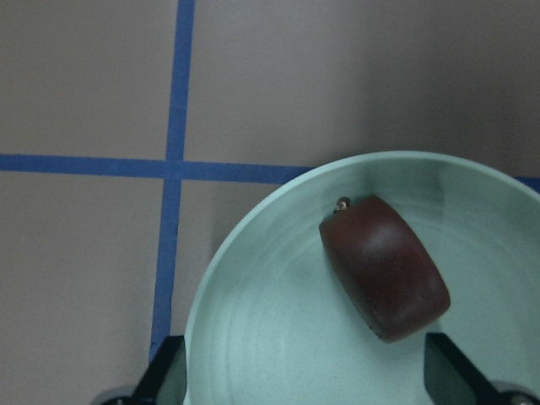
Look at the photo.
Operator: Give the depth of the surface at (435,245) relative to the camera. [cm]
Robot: That's 19.3 centimeters.
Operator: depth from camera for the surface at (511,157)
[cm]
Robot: The depth is 19.8 centimeters.
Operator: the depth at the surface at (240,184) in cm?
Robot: It's roughly 20.5 centimeters from the lens.
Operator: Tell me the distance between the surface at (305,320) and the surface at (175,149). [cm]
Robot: Around 11.2 centimeters.
